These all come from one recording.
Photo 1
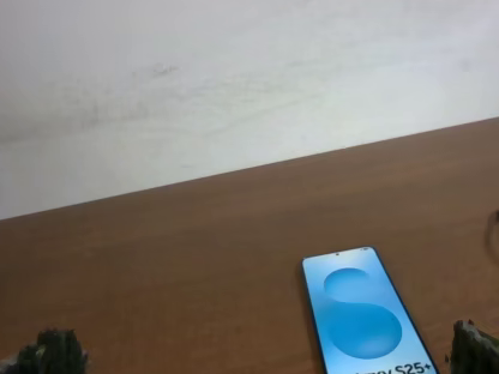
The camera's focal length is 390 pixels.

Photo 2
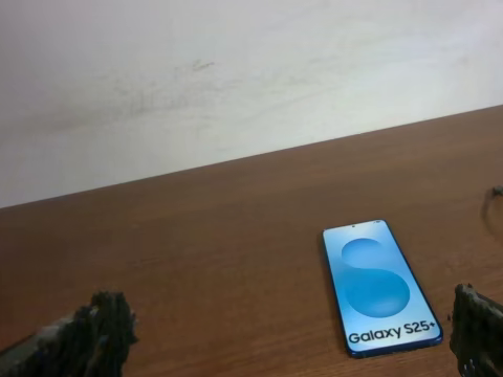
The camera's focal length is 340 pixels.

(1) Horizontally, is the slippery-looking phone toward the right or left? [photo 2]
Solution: right
